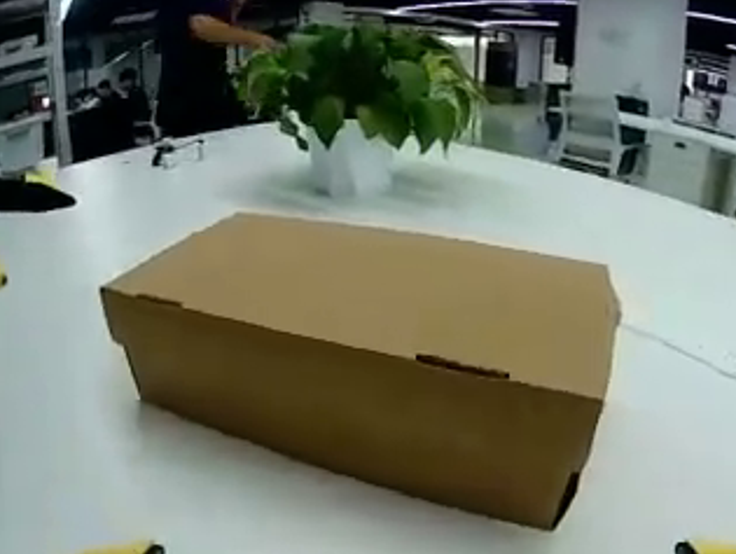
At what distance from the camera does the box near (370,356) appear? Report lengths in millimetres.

Roughly 215 millimetres from the viewpoint.

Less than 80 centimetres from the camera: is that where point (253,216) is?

Yep

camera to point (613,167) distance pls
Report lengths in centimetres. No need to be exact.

Estimated at 295 centimetres.

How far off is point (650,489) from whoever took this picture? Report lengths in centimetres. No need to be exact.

Approximately 23 centimetres.

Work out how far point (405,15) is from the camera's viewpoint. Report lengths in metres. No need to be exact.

That's 5.86 metres.

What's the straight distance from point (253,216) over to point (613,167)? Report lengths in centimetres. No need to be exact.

It's about 315 centimetres.

